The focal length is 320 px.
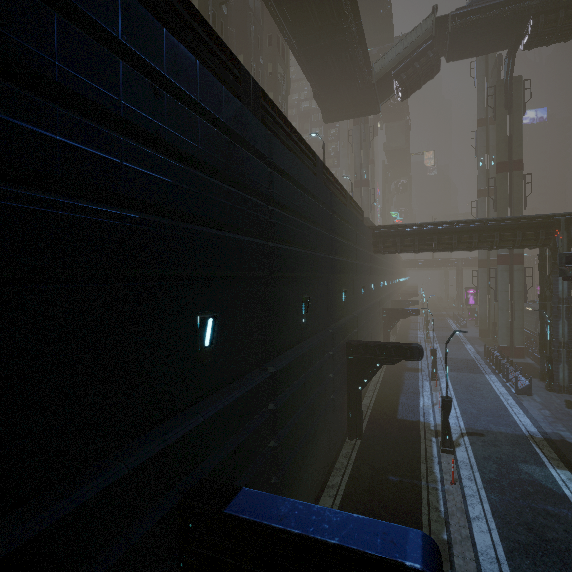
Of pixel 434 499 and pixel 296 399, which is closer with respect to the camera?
pixel 296 399

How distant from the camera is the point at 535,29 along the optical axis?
25.0 m

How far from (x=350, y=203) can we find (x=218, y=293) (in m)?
16.0

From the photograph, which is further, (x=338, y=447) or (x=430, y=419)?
(x=430, y=419)

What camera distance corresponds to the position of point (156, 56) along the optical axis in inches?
177

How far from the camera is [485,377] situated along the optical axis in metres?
25.1

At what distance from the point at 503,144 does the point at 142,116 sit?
36523 millimetres

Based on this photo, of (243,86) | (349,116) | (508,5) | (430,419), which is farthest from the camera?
(349,116)

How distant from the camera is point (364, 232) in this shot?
22.0m

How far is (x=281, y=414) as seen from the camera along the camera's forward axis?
27.8ft

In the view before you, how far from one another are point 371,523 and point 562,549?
32.6 feet

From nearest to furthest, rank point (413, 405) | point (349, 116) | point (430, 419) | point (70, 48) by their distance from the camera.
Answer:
point (70, 48) → point (430, 419) → point (413, 405) → point (349, 116)

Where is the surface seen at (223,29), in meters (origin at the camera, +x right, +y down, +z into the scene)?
(-4.63, -19.15, 23.82)

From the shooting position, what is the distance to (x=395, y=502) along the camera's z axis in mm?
11599

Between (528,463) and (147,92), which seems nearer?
(147,92)

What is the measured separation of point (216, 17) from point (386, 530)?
3004cm

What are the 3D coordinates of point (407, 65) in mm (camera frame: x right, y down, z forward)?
(11151, -20161, 28562)

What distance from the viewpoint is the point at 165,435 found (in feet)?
15.7

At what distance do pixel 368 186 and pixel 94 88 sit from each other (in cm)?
4567

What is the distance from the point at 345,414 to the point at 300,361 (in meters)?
8.65

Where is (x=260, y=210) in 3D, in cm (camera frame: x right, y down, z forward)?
(-58, -175, 741)

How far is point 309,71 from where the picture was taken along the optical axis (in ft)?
91.2

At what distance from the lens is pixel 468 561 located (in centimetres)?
908
